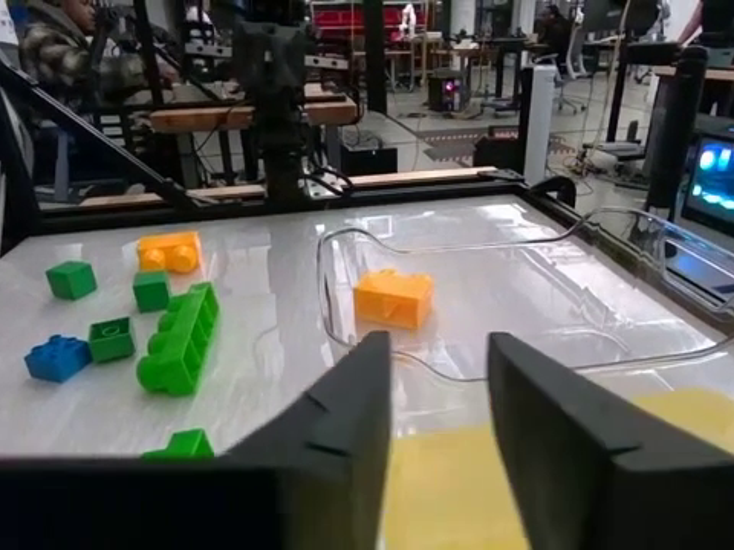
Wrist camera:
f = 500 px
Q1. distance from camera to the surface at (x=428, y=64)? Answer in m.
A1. 4.7

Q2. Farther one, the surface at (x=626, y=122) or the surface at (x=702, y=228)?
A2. surface at (x=626, y=122)

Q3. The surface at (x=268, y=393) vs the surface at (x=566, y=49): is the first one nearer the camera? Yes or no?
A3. Yes

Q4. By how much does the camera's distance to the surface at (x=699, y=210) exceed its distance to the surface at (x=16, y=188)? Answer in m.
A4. 2.6

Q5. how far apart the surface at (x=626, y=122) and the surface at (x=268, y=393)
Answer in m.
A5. 4.8

